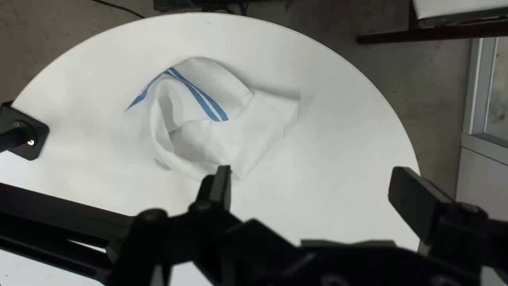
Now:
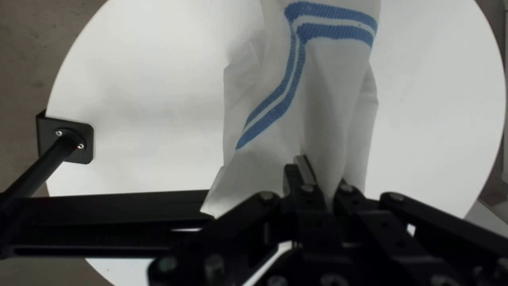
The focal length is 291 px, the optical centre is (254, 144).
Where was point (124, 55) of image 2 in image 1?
[101, 78]
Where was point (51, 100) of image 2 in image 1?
[22, 94]
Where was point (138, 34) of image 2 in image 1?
[119, 65]
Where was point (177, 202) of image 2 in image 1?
[84, 214]
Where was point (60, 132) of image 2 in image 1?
[17, 124]
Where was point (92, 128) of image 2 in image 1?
[48, 129]
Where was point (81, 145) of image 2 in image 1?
[32, 142]
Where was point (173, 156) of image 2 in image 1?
[113, 178]
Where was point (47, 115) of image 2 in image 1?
[12, 106]
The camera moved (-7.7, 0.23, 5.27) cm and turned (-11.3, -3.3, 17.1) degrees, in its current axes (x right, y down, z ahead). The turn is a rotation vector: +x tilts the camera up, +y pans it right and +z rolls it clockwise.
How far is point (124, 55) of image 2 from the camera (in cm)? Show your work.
In image 1: (101, 78)
Lens distortion: small
Without the rotation = (101, 78) rotated by (11.3, 3.3, -17.1) degrees = (93, 66)
Disparity in x = 93 - 124 = -31 px
Pixels from centre = 93 - 254 = -161 px
Depth = (focal length * move right - pixels from centre * move ahead) / disparity = (291 * (-7.7) - (-161) * 5.27) / (-31) = (-2240.7 - (-848.47)) / (-31) = -1392.23 / (-31) = 44.9 cm
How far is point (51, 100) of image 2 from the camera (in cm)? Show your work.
In image 1: (22, 94)
Lens distortion: small
Without the rotation = (22, 94) rotated by (11.3, 3.3, -17.1) degrees = (29, 106)
Disparity in x = 29 - 51 = -22 px
Pixels from centre = 29 - 254 = -225 px
Depth = (focal length * move right - pixels from centre * move ahead) / disparity = (291 * (-7.7) - (-225) * 5.27) / (-22) = (-2240.7 - (-1185.75)) / (-22) = -1054.95 / (-22) = 48.0 cm
